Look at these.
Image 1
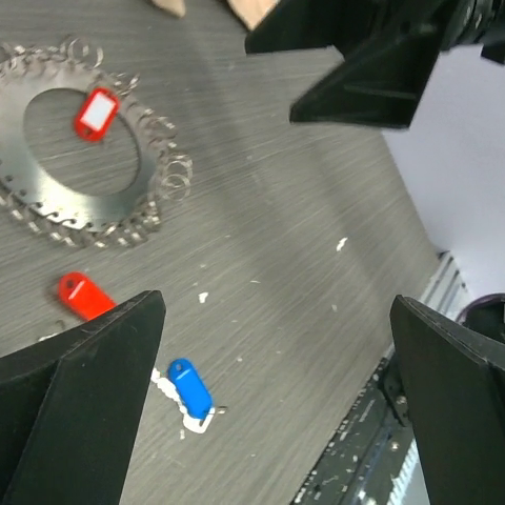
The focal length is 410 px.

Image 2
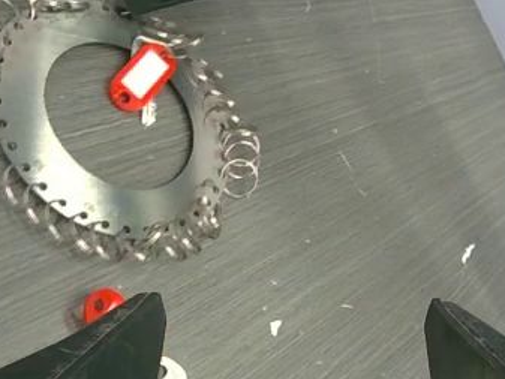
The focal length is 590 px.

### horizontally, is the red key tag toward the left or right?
Left.

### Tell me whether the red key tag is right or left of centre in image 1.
Left.

